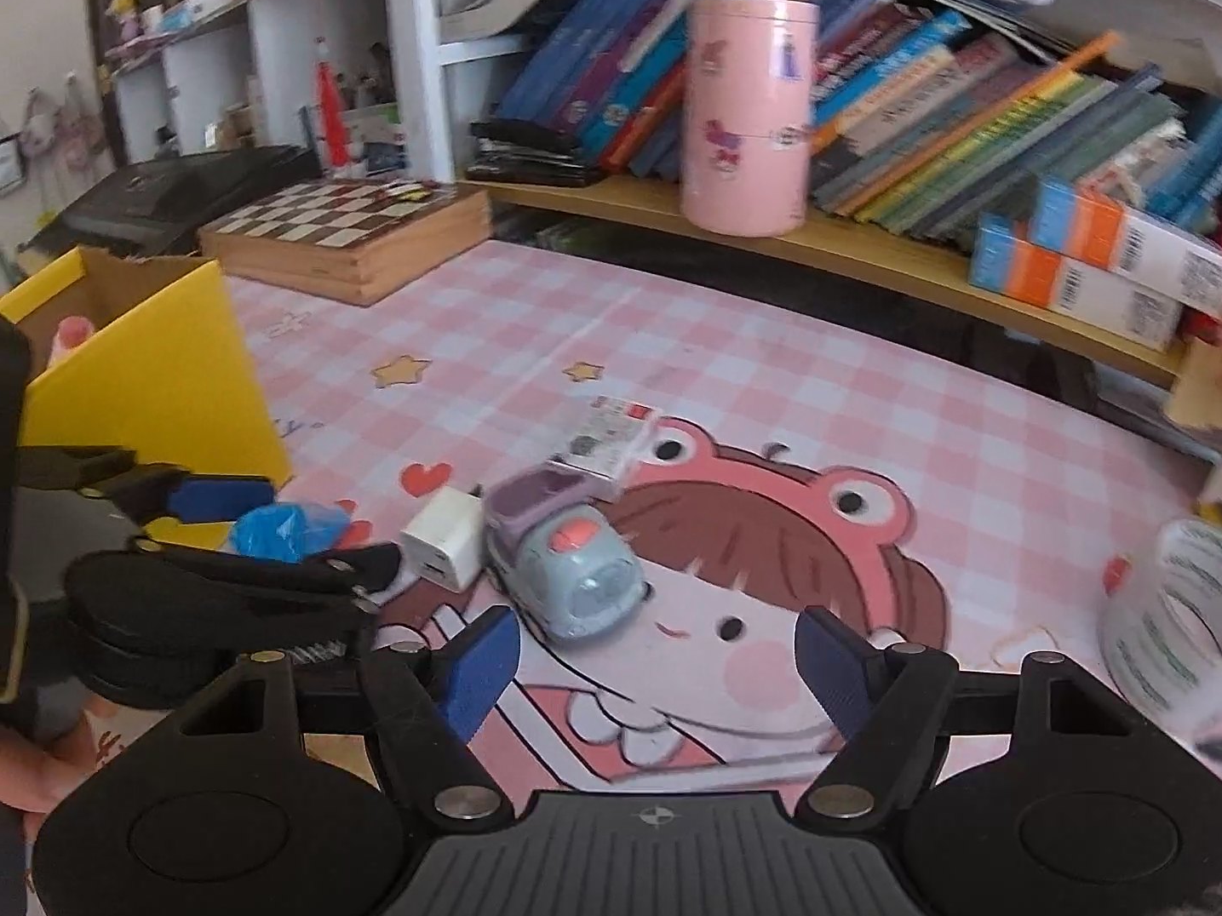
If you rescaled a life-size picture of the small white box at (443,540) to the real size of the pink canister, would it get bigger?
yes

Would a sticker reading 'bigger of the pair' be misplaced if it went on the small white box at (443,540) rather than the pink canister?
yes

